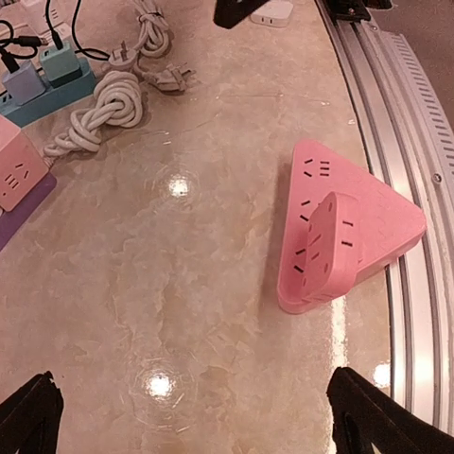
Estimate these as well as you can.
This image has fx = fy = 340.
Should a rope on the teal strip be pulled leftwards to centre it in the frame?
no
Counting the teal strip and the pink triangular socket block @ 378,213, how many lie further left in the image than the pink triangular socket block @ 378,213: one or none?
one
